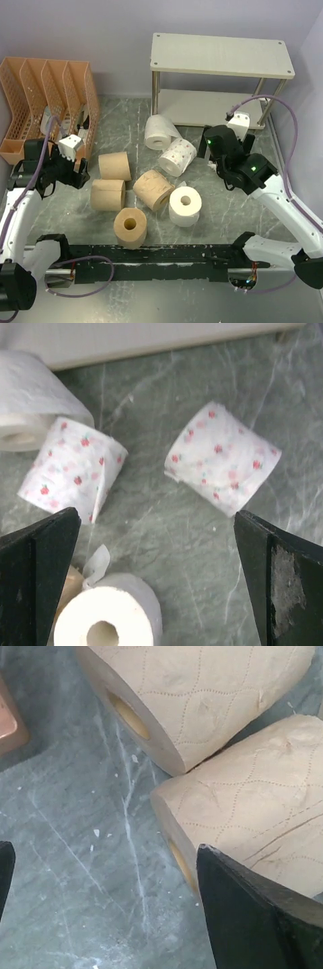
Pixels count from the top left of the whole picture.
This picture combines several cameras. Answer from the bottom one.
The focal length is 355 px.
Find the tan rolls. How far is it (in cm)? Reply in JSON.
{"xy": [290, 807], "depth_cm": 18.6}
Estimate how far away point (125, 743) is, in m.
0.29
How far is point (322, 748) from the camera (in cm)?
19.5
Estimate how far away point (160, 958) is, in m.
0.29
